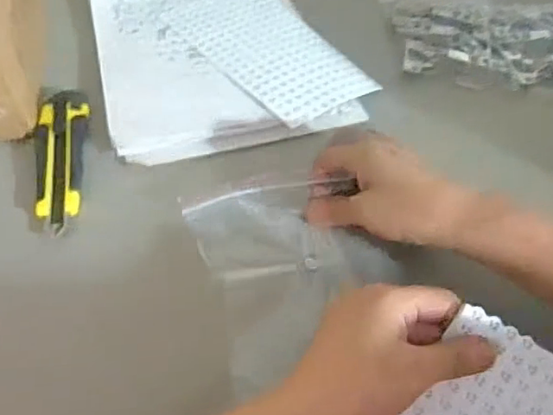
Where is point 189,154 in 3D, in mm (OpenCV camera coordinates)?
(-75, -46, 467)

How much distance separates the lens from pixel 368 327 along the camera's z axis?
0.971 ft

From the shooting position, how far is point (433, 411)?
0.319 m

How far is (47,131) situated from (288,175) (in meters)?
0.211

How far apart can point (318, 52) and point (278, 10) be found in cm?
8.8

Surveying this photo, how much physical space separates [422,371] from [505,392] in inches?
2.82

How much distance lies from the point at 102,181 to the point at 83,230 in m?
0.047

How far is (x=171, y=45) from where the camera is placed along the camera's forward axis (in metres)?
0.563

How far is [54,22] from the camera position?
1.996ft

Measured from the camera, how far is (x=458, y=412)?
0.318 meters

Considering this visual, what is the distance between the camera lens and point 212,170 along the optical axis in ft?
1.469

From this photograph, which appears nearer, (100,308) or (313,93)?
(100,308)

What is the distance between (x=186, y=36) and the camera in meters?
0.575

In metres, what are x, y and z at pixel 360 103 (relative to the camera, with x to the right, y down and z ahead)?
(0.084, -0.103, 0.521)

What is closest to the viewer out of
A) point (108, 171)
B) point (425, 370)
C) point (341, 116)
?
point (425, 370)

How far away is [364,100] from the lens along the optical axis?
1.726 ft

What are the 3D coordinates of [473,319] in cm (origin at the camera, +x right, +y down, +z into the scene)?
(12.0, 6.8, 31.8)

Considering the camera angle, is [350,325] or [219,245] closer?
[350,325]

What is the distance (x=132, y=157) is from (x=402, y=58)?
1.006 feet

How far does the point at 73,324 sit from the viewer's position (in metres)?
0.391

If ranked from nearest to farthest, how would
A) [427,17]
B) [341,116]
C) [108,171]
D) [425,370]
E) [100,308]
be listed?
[425,370], [100,308], [108,171], [341,116], [427,17]

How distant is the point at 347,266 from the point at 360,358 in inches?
4.77

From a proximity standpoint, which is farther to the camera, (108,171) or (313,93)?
(313,93)
